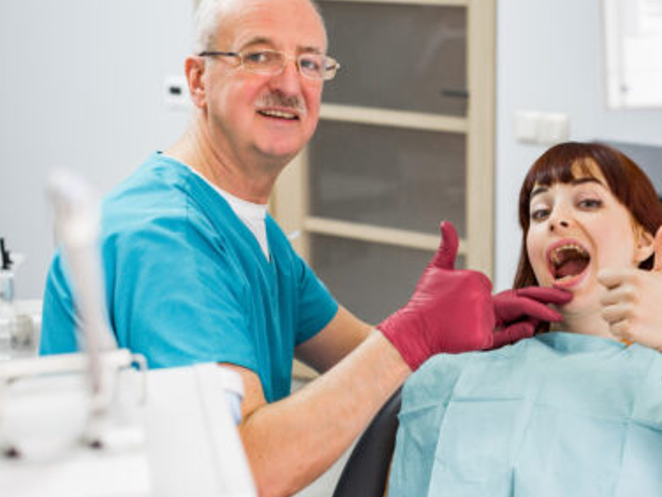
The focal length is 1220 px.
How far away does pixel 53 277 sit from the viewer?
1676mm

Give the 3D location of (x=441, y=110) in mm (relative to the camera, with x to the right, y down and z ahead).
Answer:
(347, -436, 3822)

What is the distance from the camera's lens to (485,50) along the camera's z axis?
363 cm

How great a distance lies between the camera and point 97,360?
0.78 m

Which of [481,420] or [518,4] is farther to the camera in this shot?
[518,4]

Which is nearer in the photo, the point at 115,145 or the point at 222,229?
the point at 222,229

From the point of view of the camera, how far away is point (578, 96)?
3.48m

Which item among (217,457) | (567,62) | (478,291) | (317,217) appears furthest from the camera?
(317,217)

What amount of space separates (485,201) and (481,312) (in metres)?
2.19

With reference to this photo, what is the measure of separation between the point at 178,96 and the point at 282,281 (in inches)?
98.0

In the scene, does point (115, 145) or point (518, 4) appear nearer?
point (518, 4)

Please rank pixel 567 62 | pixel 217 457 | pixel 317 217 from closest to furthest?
pixel 217 457 → pixel 567 62 → pixel 317 217

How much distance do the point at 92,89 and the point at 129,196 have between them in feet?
9.26

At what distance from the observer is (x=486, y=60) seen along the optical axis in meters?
3.63

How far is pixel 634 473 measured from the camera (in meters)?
1.55

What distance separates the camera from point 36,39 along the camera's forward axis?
4.50 metres

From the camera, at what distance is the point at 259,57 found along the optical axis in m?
1.82

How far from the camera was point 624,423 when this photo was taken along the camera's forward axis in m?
1.59

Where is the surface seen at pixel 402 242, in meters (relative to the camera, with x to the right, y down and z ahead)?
(0.23, -0.02, 3.96)

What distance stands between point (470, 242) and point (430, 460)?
214cm

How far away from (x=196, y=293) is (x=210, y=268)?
0.20 ft

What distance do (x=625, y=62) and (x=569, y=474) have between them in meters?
0.70

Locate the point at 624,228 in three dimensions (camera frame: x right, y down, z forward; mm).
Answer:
(412, -28, 1690)
